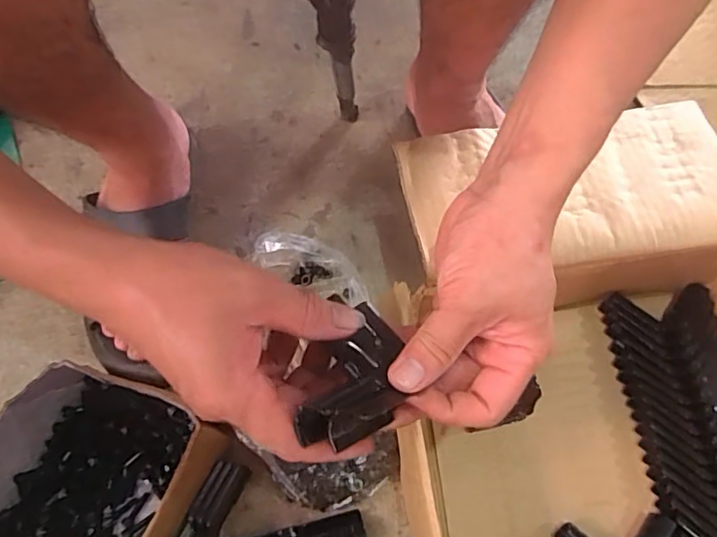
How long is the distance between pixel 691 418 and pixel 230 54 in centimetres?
61.1

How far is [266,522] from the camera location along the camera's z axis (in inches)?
18.68

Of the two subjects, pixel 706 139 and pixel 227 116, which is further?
pixel 227 116

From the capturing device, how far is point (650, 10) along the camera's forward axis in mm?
272

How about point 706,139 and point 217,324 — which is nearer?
point 217,324

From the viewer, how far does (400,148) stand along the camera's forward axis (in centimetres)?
44.3

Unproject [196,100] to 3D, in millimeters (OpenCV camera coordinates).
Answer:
(-184, -191, 648)

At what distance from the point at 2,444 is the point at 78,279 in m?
0.268

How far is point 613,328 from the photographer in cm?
50.2

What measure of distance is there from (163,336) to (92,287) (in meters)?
0.041

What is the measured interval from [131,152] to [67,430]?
25.2 cm

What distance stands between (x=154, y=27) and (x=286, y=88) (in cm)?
19.1

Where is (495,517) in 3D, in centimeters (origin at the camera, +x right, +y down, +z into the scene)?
(11.9, 21.6, 46.4)

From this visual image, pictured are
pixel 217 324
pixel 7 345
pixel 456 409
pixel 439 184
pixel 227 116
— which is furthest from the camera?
pixel 227 116

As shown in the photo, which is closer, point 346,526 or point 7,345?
point 346,526

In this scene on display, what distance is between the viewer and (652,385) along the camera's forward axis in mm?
460

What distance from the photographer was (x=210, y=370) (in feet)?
0.863

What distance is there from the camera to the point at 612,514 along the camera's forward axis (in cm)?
45.4

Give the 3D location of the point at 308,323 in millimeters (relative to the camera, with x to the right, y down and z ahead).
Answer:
(-26, 30, 294)

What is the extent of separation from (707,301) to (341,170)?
0.375 meters

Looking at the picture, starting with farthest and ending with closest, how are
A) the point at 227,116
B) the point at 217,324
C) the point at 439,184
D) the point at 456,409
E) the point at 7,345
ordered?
the point at 227,116 > the point at 7,345 > the point at 439,184 > the point at 456,409 > the point at 217,324

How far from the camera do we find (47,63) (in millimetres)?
345

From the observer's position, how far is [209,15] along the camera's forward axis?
699 mm
